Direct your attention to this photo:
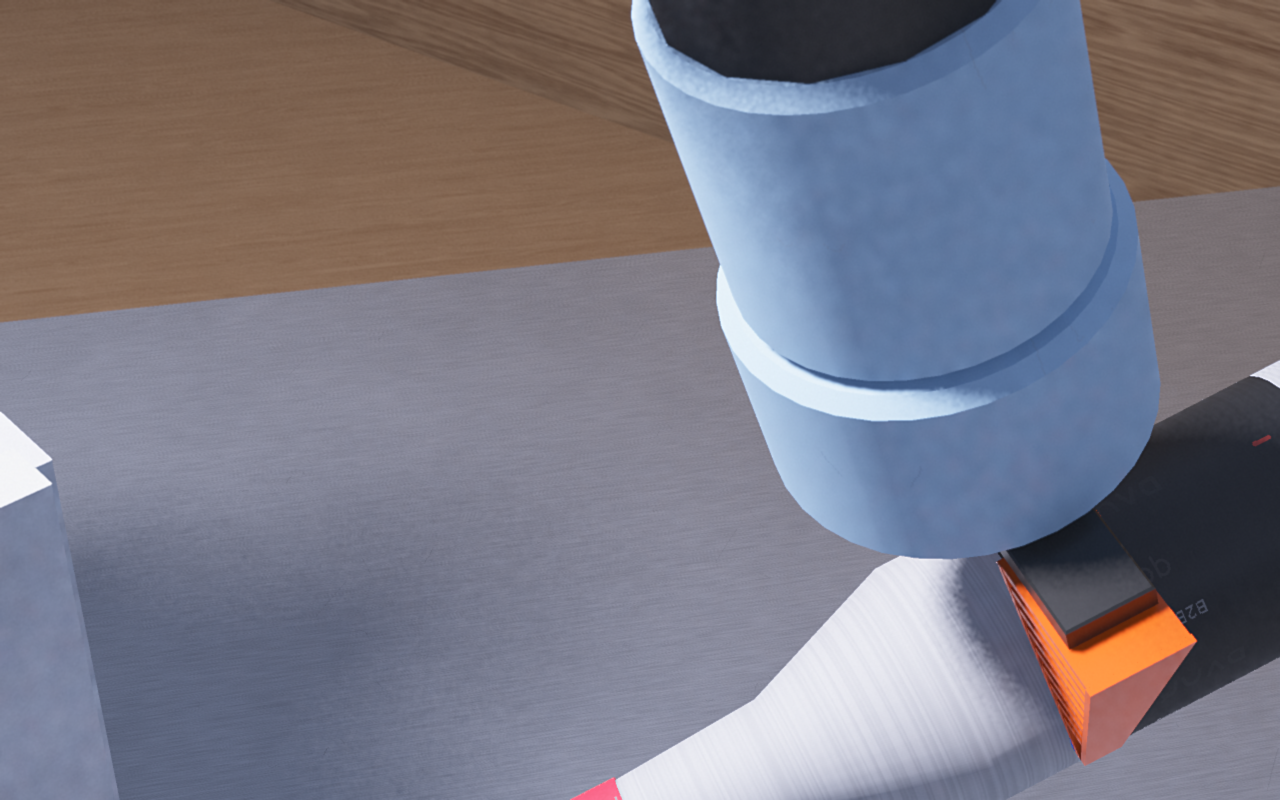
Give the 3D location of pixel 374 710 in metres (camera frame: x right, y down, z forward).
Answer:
(-0.099, 0.116, 0.740)

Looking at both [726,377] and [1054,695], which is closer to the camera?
[1054,695]

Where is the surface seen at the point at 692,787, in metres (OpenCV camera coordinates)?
(0.012, 0.086, 0.443)

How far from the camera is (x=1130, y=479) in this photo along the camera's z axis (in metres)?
0.443

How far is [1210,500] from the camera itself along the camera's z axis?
43.5 centimetres

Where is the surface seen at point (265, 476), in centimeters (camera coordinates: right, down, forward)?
(-16.1, 3.3, 85.2)

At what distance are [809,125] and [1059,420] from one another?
83 millimetres

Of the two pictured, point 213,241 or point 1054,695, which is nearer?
point 1054,695

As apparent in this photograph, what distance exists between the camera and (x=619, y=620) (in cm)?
78.3

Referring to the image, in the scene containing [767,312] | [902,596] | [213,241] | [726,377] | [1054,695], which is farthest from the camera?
[213,241]

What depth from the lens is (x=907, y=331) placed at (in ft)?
1.081

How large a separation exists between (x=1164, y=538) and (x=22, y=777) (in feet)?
0.790

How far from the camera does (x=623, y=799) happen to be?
0.446m

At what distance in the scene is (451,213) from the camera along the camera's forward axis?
108.43 inches

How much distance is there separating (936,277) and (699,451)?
554 mm

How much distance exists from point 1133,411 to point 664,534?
471mm

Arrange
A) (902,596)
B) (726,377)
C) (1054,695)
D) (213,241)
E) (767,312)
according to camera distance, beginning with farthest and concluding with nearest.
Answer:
1. (213,241)
2. (726,377)
3. (902,596)
4. (1054,695)
5. (767,312)

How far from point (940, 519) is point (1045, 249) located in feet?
0.197

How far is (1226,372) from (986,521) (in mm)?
604

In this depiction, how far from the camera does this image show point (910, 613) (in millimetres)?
437

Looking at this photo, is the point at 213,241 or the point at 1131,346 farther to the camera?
the point at 213,241

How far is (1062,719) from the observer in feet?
1.392

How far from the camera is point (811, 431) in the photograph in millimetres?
356
